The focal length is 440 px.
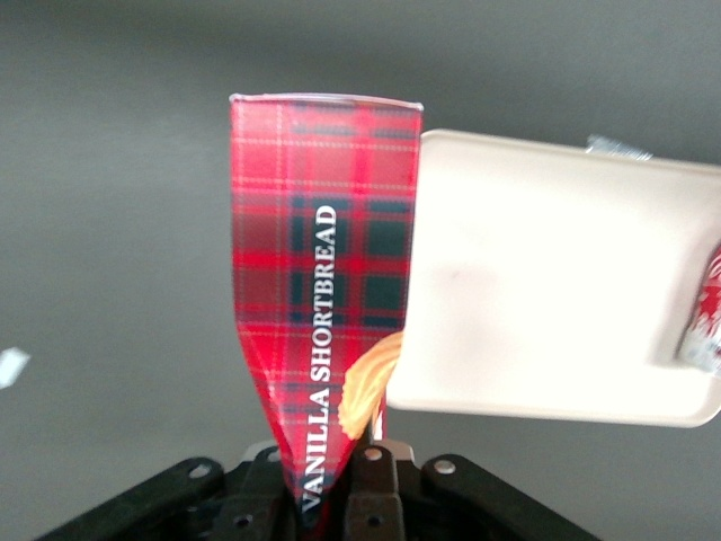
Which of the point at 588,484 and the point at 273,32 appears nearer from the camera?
the point at 273,32

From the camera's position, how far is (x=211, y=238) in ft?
1.31

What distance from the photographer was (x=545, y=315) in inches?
17.28

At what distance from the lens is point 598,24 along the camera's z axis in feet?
1.30

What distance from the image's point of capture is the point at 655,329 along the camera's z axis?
452 mm

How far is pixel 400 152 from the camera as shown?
9.3 centimetres

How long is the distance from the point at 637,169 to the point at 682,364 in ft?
0.71

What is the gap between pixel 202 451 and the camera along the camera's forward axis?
0.44 m

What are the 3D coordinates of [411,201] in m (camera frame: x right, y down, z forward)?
(0.010, -0.016, 0.096)

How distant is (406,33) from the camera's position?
1.260ft

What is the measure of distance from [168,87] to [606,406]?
53.2cm

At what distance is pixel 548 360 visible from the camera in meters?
0.45

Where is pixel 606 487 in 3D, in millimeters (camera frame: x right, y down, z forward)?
(270, 235, 483)

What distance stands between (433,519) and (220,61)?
15.38 inches

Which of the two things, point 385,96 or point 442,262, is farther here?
point 442,262

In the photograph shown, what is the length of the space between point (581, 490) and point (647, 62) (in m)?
0.45

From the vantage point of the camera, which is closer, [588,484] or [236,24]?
[236,24]
